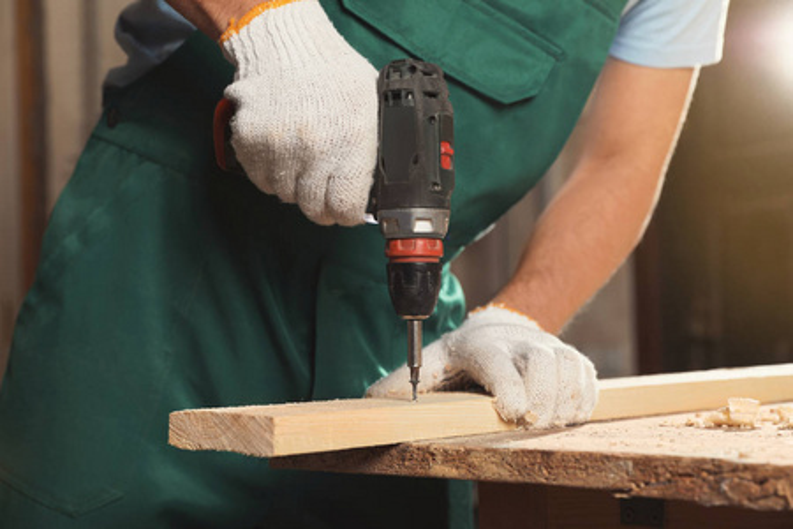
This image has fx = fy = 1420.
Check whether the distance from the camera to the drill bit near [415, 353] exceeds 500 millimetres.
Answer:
yes
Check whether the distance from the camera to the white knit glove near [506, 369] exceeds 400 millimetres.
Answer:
yes
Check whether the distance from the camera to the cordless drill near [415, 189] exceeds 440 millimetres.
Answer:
yes
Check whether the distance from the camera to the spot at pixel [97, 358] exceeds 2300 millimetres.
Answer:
no
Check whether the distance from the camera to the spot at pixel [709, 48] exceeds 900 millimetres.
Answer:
yes
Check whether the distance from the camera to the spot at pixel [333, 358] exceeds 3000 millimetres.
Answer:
no
